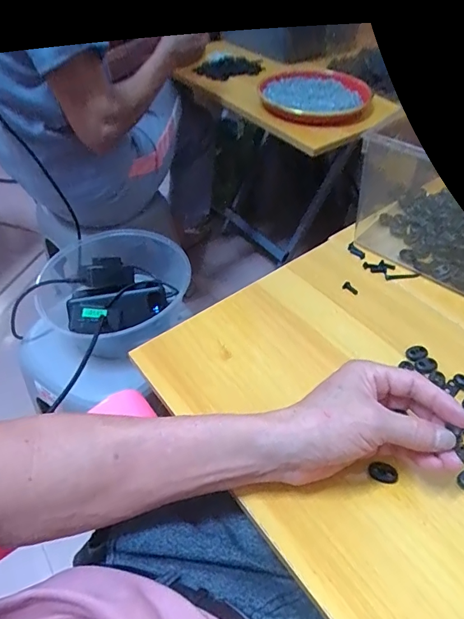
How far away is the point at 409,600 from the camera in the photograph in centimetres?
28.8

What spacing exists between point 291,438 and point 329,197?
964 millimetres

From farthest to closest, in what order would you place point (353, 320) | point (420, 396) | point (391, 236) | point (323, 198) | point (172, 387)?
point (323, 198) → point (391, 236) → point (353, 320) → point (172, 387) → point (420, 396)

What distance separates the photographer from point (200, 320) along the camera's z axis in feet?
1.473

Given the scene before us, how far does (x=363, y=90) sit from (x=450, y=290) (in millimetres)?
571

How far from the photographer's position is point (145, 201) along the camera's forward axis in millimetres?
999

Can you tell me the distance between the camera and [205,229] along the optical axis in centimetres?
140.4

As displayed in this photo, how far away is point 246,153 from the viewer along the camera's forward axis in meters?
1.307

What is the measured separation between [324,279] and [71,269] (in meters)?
0.530

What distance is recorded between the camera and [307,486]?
336 millimetres

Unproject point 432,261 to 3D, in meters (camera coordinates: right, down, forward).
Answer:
(0.242, -0.058, 0.508)

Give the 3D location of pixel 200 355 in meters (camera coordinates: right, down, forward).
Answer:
(-0.031, 0.045, 0.419)

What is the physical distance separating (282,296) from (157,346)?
14.3cm

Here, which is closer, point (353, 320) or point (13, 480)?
point (13, 480)

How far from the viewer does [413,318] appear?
457 millimetres

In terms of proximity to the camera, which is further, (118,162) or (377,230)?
(118,162)

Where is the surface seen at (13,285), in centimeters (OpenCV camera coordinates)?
(-61.5, -6.9, 118.9)

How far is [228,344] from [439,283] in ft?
0.852

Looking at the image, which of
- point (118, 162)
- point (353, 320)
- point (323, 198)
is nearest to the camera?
point (353, 320)

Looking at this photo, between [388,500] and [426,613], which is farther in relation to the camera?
[388,500]

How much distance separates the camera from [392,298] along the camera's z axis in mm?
472

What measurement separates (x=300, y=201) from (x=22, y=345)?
2.695 ft

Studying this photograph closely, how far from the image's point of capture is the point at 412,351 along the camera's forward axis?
424 millimetres
